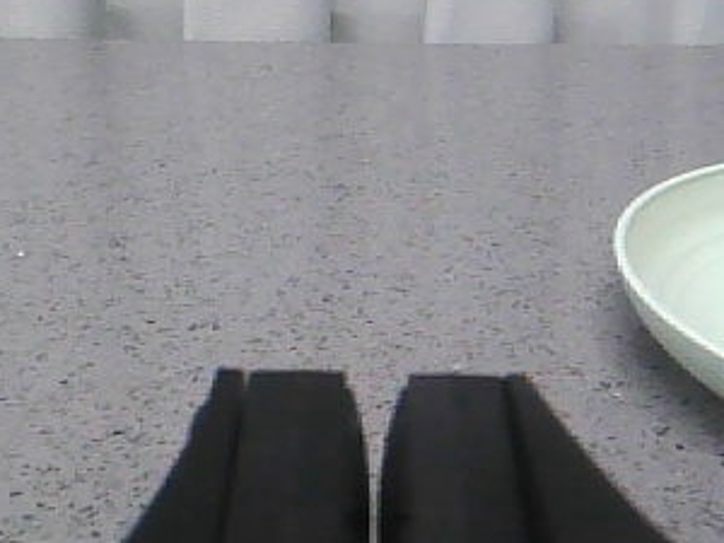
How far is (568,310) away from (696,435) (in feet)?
0.243

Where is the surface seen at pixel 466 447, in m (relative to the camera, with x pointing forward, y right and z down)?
(0.105, 0.009, 0.015)

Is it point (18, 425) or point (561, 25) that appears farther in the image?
point (561, 25)

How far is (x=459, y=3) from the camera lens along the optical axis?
2.253 ft

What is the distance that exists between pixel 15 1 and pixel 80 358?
0.427 m

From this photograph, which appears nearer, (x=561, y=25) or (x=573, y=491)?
(x=573, y=491)

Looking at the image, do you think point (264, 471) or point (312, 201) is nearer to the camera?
point (264, 471)

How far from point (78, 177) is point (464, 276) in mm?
181

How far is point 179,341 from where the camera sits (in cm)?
35.1

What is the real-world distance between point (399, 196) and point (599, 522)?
0.378m

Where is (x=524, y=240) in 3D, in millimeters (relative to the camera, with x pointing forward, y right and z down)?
(421, 58, -11)

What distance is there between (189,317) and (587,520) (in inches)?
11.18

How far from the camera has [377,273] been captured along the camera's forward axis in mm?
393

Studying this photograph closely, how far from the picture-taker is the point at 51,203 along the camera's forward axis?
17.93 inches

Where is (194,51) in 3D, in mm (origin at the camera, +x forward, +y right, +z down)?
(684, -98, -128)

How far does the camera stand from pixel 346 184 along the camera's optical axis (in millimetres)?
475

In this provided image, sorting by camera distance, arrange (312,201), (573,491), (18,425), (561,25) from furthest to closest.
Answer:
(561,25) > (312,201) > (18,425) > (573,491)

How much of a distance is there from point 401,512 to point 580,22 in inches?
25.51

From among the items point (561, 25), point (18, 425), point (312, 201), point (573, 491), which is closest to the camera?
point (573, 491)

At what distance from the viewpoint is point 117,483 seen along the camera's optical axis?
0.931ft

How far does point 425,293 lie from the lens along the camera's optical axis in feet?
1.245

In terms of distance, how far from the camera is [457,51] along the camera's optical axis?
0.684 m

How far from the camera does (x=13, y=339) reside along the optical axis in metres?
0.353
